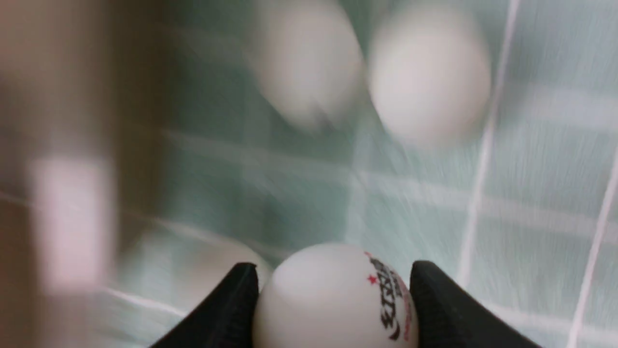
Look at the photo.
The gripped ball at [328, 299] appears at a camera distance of 92 mm.
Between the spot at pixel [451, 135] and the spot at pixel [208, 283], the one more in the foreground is the spot at pixel [451, 135].
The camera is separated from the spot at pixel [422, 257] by 197 mm.
